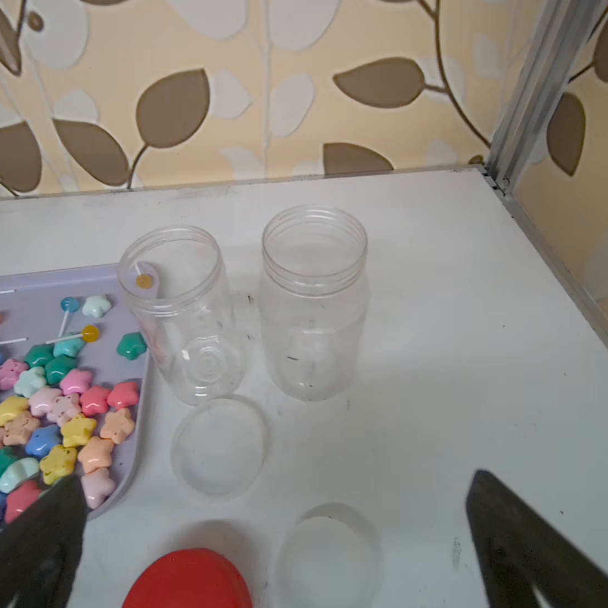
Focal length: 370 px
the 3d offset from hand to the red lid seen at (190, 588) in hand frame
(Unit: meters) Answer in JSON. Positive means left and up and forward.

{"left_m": 0.041, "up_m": -0.131, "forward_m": 0.045}

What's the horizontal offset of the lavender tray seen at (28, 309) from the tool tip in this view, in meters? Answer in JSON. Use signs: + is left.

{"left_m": 0.243}

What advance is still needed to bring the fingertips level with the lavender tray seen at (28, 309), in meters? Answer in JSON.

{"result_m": 0.259}

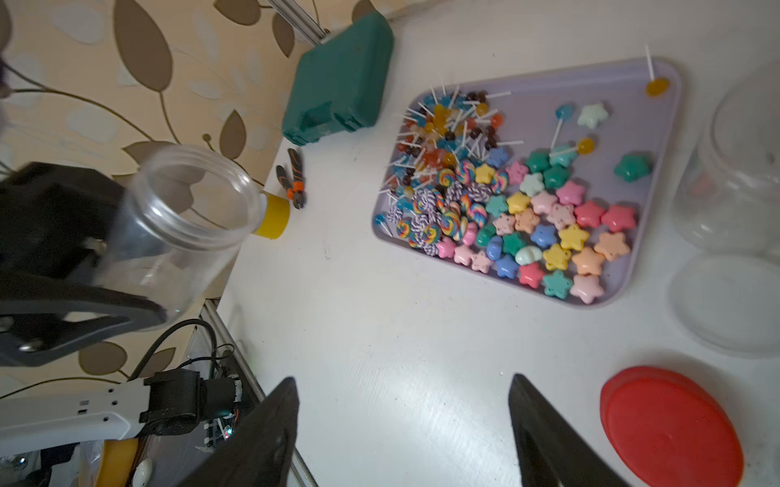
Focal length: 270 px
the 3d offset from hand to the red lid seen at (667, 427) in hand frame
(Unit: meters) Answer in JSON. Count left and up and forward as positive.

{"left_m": -0.174, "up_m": -0.093, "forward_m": 0.046}

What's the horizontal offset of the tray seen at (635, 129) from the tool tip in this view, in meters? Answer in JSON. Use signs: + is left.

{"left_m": -0.214}

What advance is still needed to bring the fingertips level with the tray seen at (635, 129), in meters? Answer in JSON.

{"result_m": 0.202}

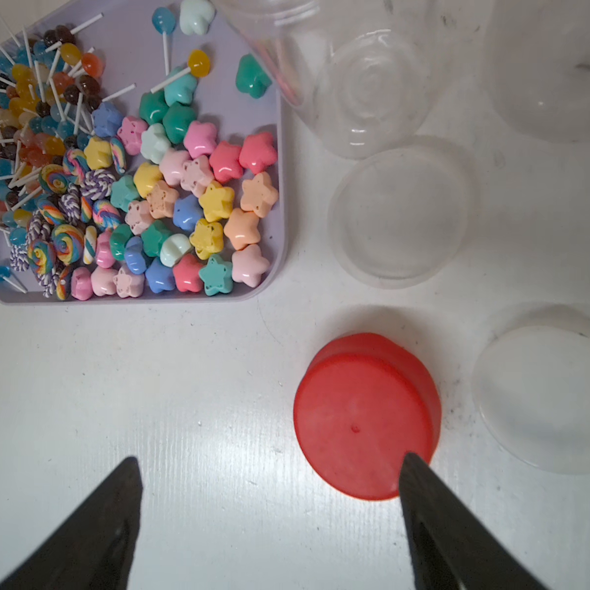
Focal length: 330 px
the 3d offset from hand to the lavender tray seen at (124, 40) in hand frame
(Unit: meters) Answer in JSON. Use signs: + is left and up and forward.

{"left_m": 0.107, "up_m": 0.133, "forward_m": 0.239}

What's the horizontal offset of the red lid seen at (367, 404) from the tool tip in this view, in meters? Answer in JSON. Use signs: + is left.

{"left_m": -0.047}

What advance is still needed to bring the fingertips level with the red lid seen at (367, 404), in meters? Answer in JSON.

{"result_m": 0.051}

